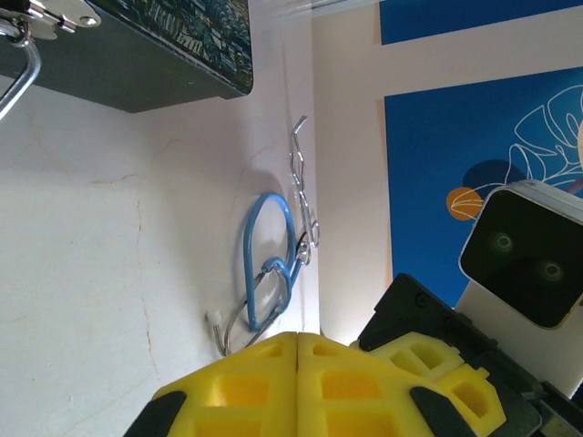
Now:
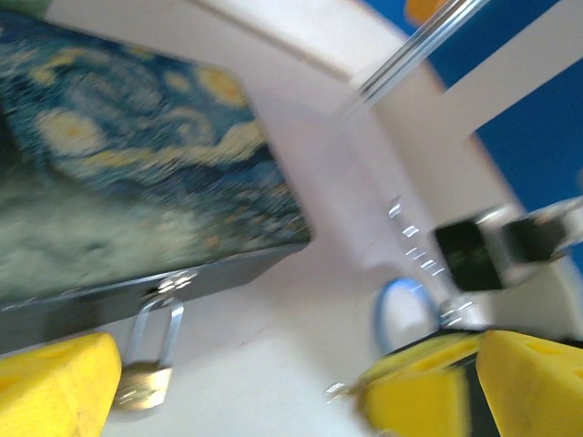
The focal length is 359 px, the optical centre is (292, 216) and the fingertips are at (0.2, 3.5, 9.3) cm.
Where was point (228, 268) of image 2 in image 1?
[139, 53]
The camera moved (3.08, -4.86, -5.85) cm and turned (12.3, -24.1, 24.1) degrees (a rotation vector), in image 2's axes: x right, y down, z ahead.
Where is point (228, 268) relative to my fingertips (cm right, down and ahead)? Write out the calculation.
In image 1: (139, 53)
Lens distortion: small
Corrected for the turn = (139, 53) rotated by (-12.3, 24.1, -24.1) degrees = (269, 184)
Shift in y = 184 - 268 = -84 px
Pixels from centre = 184 - 216 = -32 px
Depth = (focal length * move down - pixels from centre * move ahead) / shift = (359 * (-4.86) - (-32) * (-5.85)) / (-84) = (-1744.74 - 187.2) / (-84) = -1931.94 / (-84) = 23.0 cm
Right of the camera = (x - centre x) * depth / focal length = (228 - 292) * 23.0 / 359 = -4.1 cm
Down from the camera = (y - centre y) * depth / focal length = (268 - 216) * 23.0 / 359 = 3.3 cm
Offset = (right, down, depth) - fingertips = (-4.1, 3.3, 23.0) - (0.2, 3.5, 9.3) = (-4.3, -0.2, 13.7) cm
Would the fingertips close on that exact spot? no
